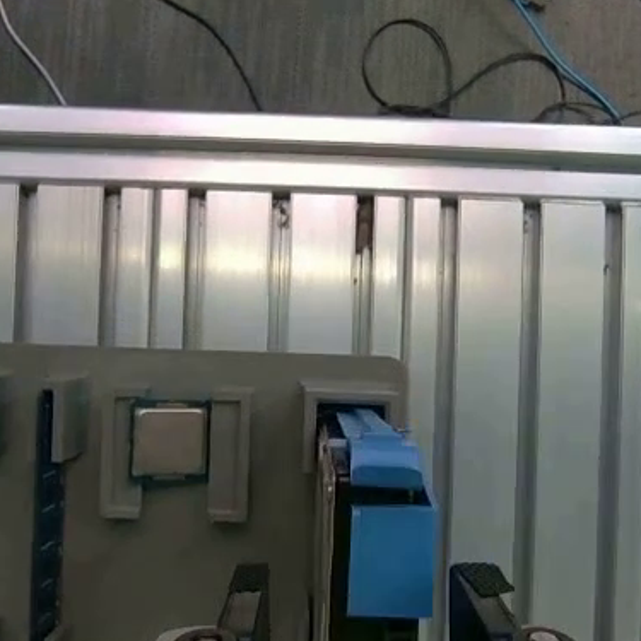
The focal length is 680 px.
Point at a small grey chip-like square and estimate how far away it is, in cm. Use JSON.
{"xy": [170, 433], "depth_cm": 30.1}
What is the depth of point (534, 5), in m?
1.190
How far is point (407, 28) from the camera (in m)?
1.183
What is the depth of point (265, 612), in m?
0.132
